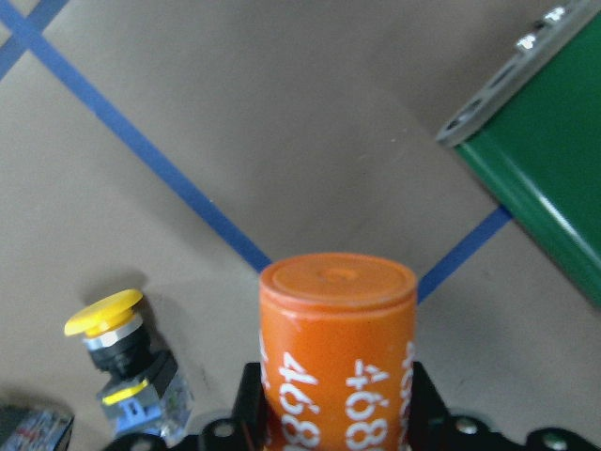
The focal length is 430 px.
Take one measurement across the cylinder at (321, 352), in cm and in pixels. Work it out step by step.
True size ≈ 4.6 cm
Opposite edges: (261, 352), (413, 352)
Size in the image = 413 − 261 = 152 px
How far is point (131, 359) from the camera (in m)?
0.218
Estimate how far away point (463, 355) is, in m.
0.248
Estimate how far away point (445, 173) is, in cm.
22.8
